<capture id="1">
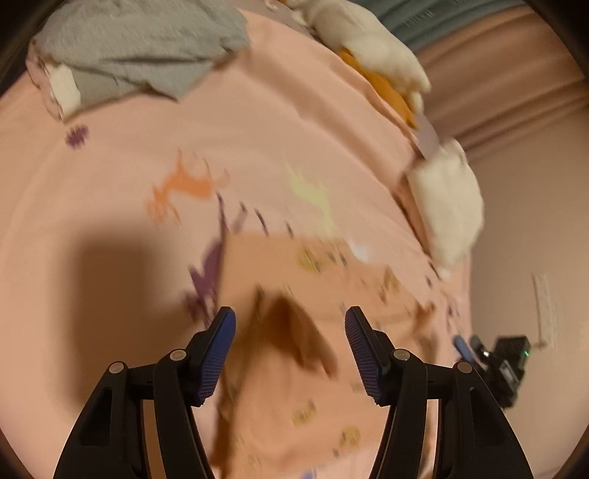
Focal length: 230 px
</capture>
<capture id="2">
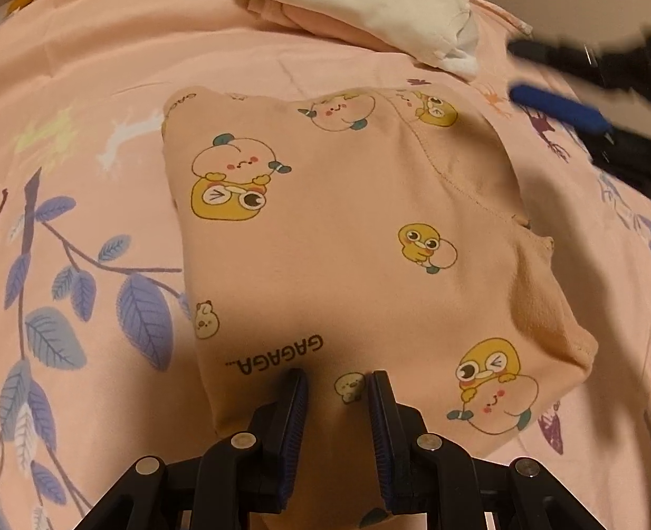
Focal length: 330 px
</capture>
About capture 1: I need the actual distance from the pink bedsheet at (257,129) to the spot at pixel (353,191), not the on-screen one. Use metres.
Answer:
0.172
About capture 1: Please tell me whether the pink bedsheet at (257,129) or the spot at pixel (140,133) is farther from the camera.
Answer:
pink bedsheet at (257,129)
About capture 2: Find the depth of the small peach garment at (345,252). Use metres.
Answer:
0.123
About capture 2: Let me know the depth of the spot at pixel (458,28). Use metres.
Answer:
0.284
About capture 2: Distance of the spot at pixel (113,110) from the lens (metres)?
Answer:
0.192
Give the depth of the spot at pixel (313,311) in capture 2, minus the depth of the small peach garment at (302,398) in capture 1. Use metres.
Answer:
-0.066
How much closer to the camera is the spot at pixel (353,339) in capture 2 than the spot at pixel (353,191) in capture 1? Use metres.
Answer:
0.224
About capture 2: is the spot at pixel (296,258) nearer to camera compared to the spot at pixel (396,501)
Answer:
nope
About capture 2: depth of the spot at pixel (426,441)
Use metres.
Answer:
0.070
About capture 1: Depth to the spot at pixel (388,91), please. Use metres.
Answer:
0.340
